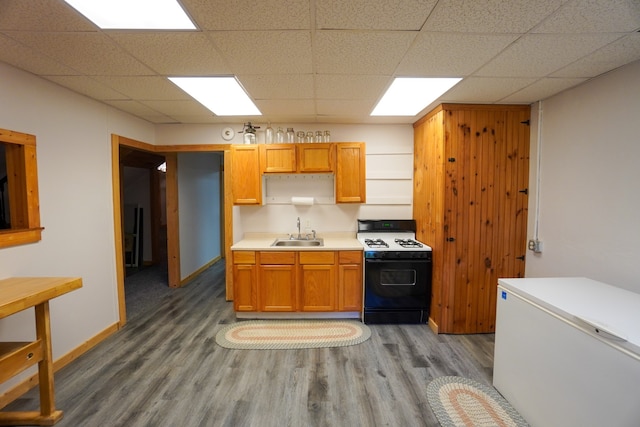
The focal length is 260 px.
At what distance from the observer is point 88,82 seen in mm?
2225

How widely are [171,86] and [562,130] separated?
3.58m

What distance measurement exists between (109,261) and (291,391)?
240 cm

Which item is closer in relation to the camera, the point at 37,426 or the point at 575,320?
the point at 575,320

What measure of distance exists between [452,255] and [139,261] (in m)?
5.86

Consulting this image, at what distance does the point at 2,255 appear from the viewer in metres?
1.84

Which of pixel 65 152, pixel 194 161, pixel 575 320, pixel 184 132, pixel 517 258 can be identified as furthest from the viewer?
pixel 194 161

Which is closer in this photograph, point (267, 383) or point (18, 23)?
point (18, 23)

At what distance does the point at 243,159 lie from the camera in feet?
10.9

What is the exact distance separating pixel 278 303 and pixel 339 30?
2.74 meters

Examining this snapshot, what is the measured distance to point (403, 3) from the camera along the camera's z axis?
132cm

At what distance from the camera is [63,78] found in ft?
7.04

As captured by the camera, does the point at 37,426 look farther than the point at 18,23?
Yes

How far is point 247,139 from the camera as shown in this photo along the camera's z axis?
3.37 metres

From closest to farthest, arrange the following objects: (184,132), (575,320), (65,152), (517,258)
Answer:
1. (575,320)
2. (65,152)
3. (517,258)
4. (184,132)

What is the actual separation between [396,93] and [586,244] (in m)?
2.09

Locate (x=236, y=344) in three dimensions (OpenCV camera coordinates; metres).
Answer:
(-0.85, 1.34, 2.64)

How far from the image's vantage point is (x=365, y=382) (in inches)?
82.8

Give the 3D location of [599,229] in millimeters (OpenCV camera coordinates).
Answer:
(2204, 126, 2039)

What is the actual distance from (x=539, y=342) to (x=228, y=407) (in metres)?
2.14

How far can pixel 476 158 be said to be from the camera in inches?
108

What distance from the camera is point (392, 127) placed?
353 centimetres

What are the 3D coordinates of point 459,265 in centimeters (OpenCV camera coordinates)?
(150, 56, 278)
